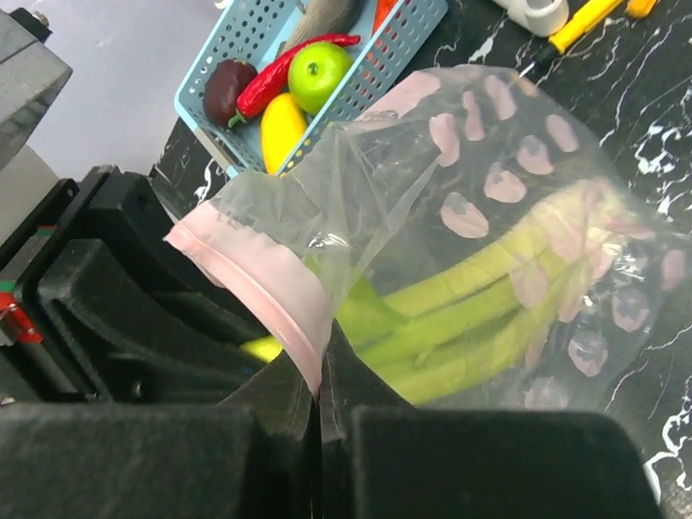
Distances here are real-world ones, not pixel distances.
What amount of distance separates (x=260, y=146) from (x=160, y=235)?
1.513ft

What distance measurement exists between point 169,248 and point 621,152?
395 mm

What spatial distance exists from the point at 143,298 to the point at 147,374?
0.031m

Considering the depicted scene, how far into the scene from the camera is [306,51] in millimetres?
498

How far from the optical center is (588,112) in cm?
42.4

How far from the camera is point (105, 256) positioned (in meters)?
0.135

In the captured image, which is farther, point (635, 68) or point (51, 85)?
point (635, 68)

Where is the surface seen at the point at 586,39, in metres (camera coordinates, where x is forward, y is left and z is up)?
(0.428, -0.215, 0.197)

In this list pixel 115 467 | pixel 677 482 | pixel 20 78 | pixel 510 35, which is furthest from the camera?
pixel 510 35

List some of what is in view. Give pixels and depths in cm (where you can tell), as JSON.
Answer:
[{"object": "green apple", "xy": [318, 62], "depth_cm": 49.1}, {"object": "light-blue basket", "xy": [402, 30], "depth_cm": 46.7}, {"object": "leek", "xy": [470, 303]}, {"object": "clear zip-top bag", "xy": [514, 217]}, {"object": "zipper", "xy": [270, 287], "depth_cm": 11.2}]

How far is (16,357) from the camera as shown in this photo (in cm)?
13.3

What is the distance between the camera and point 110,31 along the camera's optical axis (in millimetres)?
610

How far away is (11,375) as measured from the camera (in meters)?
0.135

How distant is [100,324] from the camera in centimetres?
13.1

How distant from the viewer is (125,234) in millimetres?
150

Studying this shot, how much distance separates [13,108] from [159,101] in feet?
2.262

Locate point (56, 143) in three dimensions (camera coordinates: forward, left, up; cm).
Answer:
(64.5, 41.1, 16.5)
